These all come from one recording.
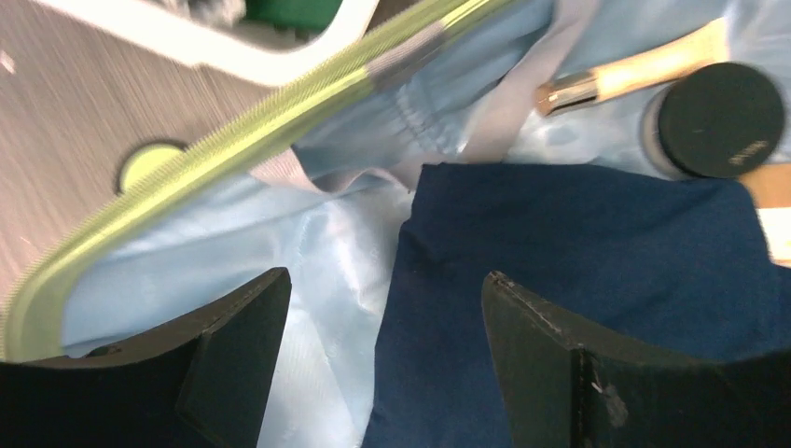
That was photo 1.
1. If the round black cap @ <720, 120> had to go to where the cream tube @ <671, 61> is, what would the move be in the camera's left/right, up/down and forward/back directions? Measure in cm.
left: 2.3 cm, up: 3.4 cm and forward: 0.5 cm
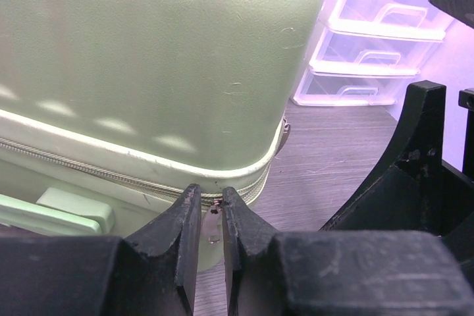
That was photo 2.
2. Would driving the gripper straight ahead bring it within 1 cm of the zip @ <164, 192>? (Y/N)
N
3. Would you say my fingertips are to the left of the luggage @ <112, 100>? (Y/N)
N
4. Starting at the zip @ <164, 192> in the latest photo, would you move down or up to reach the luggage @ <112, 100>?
up
